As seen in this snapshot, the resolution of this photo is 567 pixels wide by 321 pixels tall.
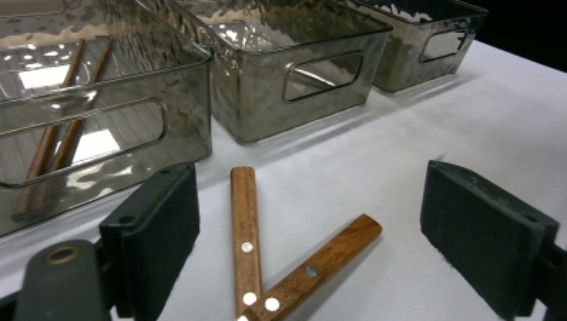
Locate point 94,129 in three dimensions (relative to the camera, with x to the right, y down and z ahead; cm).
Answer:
(-14.6, -2.4, 23.8)

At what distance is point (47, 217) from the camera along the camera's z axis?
17.2 cm

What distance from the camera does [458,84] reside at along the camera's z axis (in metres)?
0.38

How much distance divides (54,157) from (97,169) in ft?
0.18

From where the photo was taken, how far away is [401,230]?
0.20 m

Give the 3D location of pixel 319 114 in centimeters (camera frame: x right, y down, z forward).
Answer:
(3.2, -4.1, 27.4)

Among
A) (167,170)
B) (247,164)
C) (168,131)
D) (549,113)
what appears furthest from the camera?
(549,113)

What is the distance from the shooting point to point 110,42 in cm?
34.5

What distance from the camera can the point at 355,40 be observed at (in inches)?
9.54

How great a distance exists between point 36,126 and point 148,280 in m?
0.12

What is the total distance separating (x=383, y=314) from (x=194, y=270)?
0.330 feet

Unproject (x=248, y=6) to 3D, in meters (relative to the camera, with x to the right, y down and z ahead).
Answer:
(-0.050, -0.223, 0.444)

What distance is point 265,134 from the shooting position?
9.76 inches

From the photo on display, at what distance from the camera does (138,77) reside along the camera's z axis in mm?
158

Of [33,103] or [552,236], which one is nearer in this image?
[552,236]

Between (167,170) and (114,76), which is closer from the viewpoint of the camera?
(167,170)

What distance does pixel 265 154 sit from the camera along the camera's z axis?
0.789 ft

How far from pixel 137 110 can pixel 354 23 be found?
8.48 inches

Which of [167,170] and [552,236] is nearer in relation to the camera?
[552,236]

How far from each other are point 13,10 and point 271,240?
34.8 centimetres

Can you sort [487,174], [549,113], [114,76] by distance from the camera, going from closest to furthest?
[487,174]
[114,76]
[549,113]

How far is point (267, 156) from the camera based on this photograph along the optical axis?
23.9 cm
